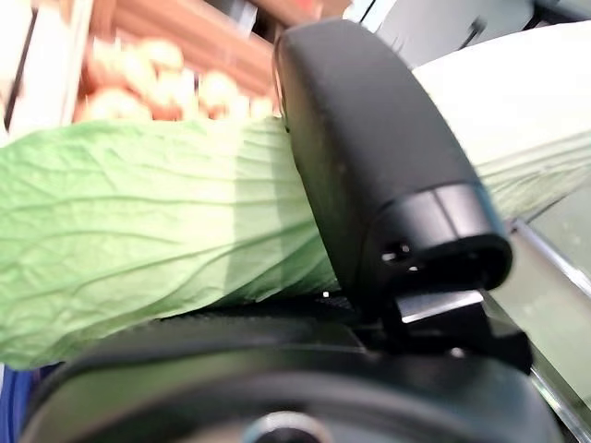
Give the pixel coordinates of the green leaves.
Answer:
[139,240]

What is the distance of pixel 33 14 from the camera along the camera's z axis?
1.436 ft
